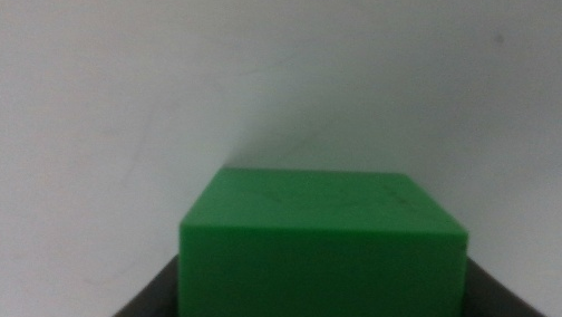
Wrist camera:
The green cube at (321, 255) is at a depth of 3.7 inches.
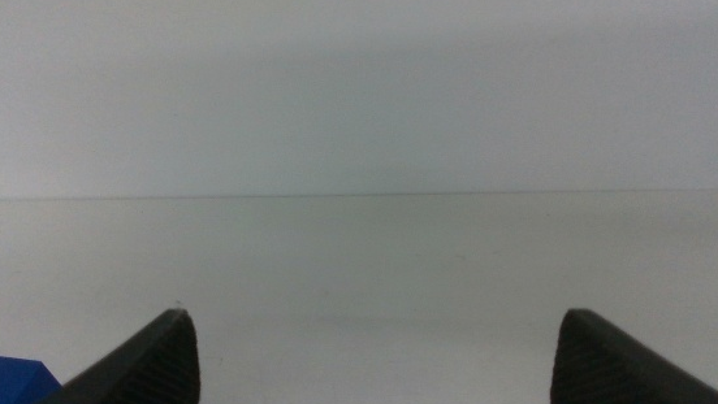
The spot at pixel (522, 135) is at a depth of 22.7 inches.
